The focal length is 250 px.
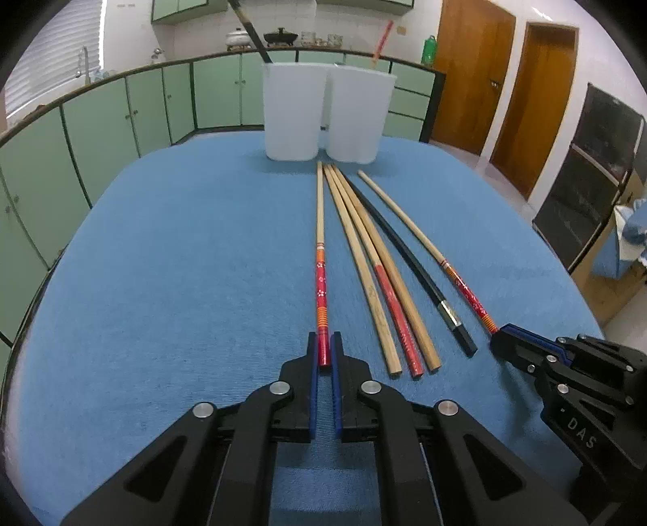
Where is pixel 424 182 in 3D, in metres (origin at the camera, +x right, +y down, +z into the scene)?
(0.127, -0.117, 0.278)

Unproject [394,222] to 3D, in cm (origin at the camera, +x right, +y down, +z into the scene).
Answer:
(6.3, -4.7, 21.1)

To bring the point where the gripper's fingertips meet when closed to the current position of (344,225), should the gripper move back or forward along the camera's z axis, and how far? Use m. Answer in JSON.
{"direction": "forward", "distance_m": 0.065}

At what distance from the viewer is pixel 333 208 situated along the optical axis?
0.21 m

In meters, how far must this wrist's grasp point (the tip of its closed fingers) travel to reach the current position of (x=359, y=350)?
0.02

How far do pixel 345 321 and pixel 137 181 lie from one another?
306 mm

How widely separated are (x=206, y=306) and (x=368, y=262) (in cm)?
11.3

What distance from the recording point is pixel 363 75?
19.4cm

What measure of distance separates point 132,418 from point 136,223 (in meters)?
0.18

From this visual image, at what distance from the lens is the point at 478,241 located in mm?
211

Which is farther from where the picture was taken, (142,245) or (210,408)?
(142,245)

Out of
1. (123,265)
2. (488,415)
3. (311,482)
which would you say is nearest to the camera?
(311,482)

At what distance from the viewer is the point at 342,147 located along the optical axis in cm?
27.1

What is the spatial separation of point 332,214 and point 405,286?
92mm

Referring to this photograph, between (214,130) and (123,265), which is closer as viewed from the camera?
(123,265)

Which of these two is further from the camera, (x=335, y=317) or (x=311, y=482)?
(x=335, y=317)

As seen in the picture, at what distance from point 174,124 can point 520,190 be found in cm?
313.5

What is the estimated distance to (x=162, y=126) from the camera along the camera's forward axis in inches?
50.85

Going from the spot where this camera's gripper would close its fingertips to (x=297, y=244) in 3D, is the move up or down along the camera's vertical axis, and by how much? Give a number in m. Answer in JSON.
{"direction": "up", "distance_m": 0.057}

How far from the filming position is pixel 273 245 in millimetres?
177

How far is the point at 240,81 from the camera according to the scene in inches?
58.76

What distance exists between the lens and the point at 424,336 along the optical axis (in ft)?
0.43

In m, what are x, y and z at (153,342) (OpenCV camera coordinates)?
(-0.099, 0.039, 0.117)

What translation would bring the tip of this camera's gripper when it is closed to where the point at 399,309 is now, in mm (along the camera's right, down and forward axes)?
(46, -14, 14)

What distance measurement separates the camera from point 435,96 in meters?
1.47

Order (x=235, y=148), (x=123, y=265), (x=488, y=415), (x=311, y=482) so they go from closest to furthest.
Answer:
(x=311, y=482) → (x=488, y=415) → (x=123, y=265) → (x=235, y=148)

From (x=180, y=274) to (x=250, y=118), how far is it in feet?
7.12
